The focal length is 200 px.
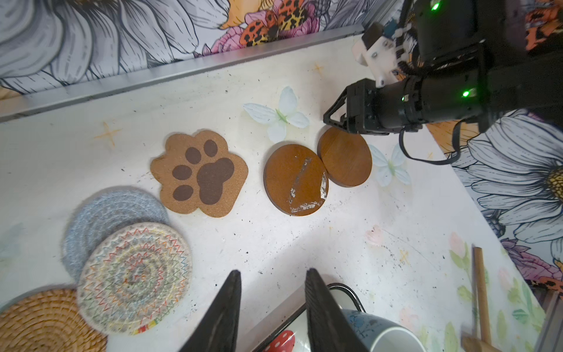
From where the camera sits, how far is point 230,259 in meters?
0.262

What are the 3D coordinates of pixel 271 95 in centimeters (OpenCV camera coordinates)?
(-0.5, -12.5, 35.7)

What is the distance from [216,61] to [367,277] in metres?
0.429

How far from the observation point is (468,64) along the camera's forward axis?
0.194 meters

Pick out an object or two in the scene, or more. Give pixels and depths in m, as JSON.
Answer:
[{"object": "paw coaster", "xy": [201, 174], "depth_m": 0.276}, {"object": "plain brown disc", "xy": [345, 157], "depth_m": 0.355}, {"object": "rattan mat", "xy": [45, 323], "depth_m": 0.194}, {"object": "scuffed disc", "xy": [294, 179], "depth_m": 0.311}, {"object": "grey-blue mat", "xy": [103, 210], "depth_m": 0.233}]

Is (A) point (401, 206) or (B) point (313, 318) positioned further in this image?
(A) point (401, 206)

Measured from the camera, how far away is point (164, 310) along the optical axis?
219mm

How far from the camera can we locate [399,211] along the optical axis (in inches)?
14.64

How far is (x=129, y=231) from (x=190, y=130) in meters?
0.145

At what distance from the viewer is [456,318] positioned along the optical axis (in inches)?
13.53

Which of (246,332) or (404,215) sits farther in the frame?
(404,215)

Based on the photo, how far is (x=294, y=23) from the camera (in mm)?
408

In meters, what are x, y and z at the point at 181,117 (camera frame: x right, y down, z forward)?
(-0.140, -0.073, 0.297)

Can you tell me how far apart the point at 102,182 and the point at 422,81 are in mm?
402

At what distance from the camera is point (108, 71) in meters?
0.293

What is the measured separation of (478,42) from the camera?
182mm

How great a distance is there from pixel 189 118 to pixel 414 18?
30.3 centimetres

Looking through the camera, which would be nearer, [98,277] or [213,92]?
[98,277]
